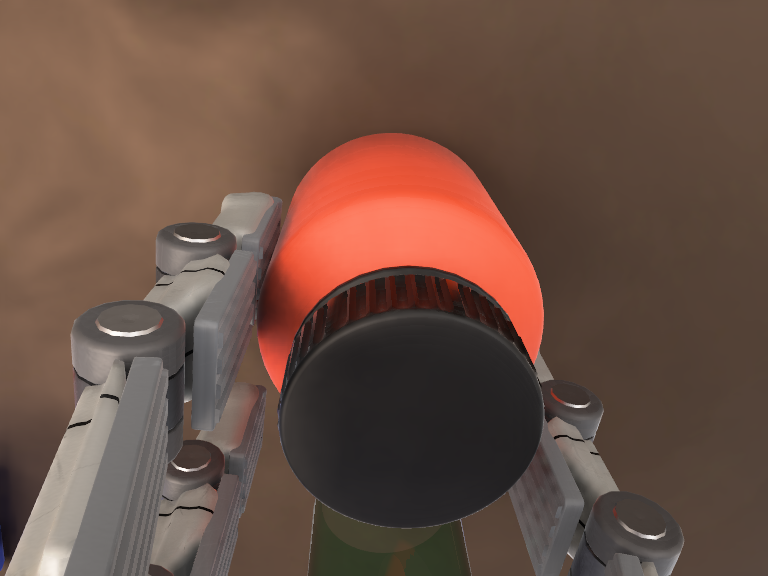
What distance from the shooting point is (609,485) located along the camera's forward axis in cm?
12.2

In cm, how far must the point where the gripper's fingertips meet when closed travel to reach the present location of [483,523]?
11.3

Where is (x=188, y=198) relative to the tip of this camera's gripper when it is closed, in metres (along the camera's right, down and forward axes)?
(-0.055, -0.049, 0.029)

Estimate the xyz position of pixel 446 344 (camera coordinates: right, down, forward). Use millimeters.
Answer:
(9, 8, 95)

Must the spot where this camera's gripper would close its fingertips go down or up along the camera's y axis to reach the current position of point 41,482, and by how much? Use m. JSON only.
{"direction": "down", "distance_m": 0.045}

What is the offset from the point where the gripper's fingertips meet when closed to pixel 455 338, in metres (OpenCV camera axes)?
(0.012, -0.016, -0.058)

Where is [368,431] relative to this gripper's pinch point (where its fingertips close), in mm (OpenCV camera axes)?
(-1, 0, -51)

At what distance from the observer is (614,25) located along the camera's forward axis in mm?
166

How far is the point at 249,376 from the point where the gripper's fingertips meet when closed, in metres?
0.07

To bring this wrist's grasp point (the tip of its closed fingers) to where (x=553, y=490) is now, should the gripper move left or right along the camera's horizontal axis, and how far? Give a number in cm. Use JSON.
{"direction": "right", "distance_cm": 3.2}

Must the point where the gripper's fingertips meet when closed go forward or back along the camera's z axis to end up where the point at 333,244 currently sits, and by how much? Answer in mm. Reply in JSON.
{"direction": "back", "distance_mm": 36}

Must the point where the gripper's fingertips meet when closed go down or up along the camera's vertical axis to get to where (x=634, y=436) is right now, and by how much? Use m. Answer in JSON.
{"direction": "down", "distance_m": 0.029}

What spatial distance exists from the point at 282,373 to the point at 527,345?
49 millimetres

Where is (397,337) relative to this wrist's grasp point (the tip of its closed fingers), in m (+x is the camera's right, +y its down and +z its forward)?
(0.003, -0.016, -0.058)

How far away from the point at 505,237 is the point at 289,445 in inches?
2.20

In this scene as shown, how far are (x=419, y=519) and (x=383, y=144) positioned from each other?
0.09 meters

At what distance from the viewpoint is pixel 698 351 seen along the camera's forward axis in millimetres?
208

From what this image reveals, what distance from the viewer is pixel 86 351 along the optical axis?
83mm

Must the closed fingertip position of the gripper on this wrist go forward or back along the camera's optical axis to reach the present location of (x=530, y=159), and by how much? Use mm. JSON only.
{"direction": "forward", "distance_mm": 27}

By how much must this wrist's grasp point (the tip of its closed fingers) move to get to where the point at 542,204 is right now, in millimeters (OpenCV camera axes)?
(48, -48, 33)
